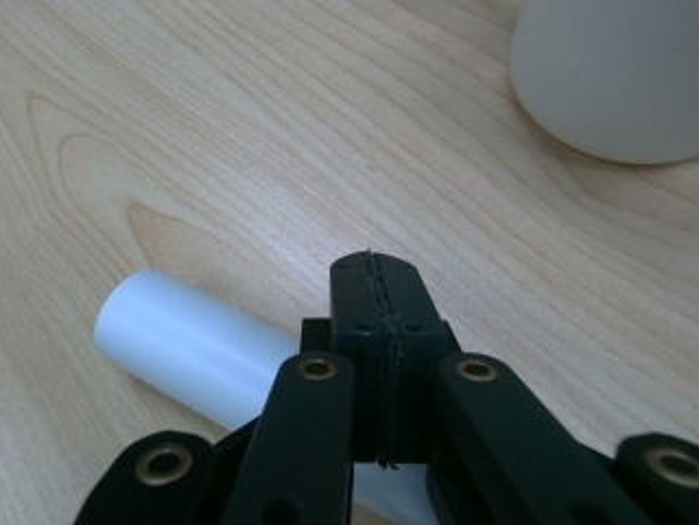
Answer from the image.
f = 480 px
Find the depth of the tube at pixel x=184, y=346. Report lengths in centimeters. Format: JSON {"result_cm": 11.1}
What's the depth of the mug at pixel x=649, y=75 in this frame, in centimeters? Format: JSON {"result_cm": 11.1}
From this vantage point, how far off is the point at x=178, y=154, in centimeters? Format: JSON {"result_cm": 15.4}
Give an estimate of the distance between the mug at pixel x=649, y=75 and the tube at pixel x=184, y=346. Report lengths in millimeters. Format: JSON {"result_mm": 125}
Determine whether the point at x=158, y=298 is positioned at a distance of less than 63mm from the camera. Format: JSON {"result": false}
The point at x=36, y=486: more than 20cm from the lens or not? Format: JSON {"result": false}
